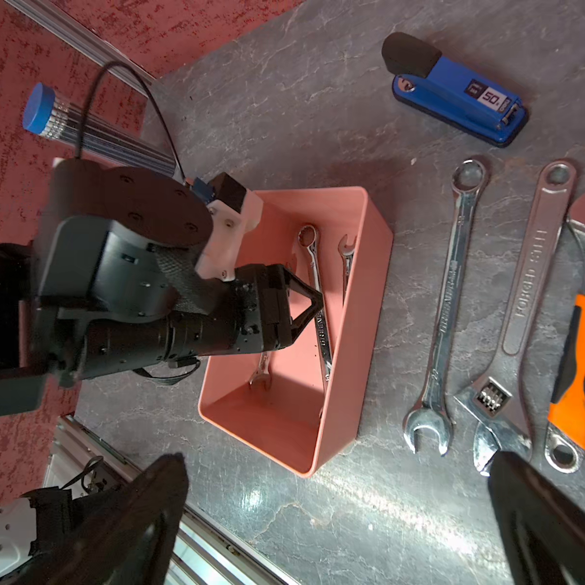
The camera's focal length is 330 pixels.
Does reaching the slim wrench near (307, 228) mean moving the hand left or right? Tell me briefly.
Easy: left.
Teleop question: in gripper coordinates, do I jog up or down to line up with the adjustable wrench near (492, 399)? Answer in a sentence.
Move down.
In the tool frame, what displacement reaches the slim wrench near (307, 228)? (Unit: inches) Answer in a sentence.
You'd move 1.4 inches left, 1.4 inches down and 13.2 inches forward.
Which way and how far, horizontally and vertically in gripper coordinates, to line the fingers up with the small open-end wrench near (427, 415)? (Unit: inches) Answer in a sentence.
Shift 3.3 inches right and 5.6 inches down.
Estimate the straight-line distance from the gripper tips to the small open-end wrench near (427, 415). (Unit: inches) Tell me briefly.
Roughly 9.0 inches.
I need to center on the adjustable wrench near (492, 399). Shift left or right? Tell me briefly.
Confirmed: right.
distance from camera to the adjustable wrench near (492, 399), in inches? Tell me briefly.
Looks like 10.7 inches.
